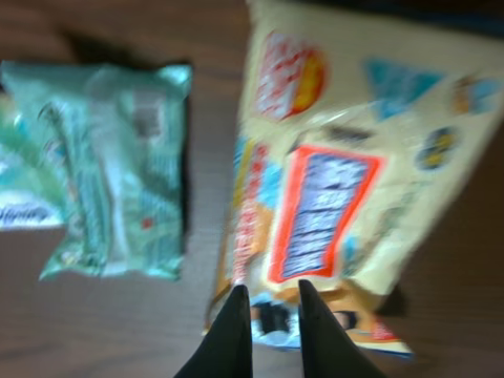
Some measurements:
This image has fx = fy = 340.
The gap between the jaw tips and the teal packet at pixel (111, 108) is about 12.0 cm.
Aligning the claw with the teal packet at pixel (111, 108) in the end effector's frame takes 7.2 cm left and 3.9 cm up.
